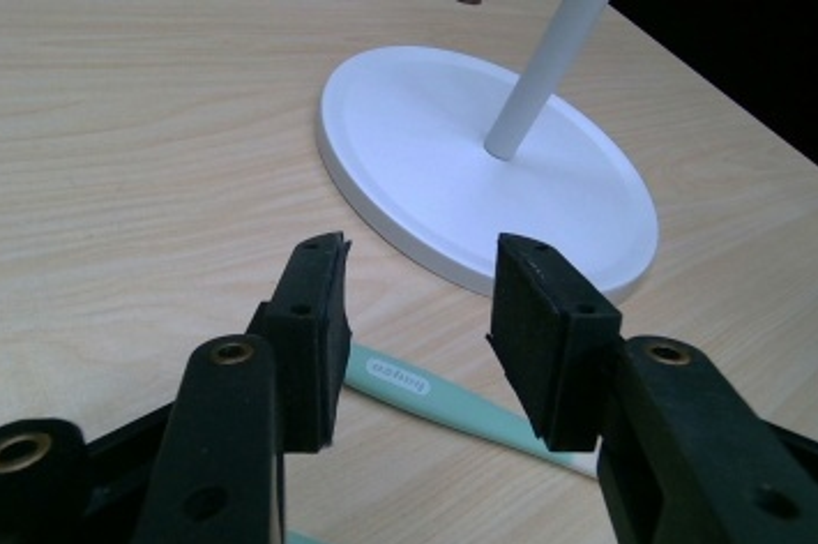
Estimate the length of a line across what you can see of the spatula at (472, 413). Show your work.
Real size ≈ 1.4 cm
Opposite edges: (464, 433), (480, 397)
Size in pixels = √((480 − 464)² + (433 − 397)²) = 39 px
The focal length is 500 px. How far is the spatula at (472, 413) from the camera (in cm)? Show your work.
Distance = focal length × real size / size in pixels = 500 × 1.4 / 39 = 17.9 cm
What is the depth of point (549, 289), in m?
0.085
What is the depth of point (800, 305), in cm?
31.3
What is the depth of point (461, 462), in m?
0.177
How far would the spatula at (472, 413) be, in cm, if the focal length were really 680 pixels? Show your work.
Distance = focal length × real size / size in pixels = 680 × 1.4 / 39 = 24.4 cm
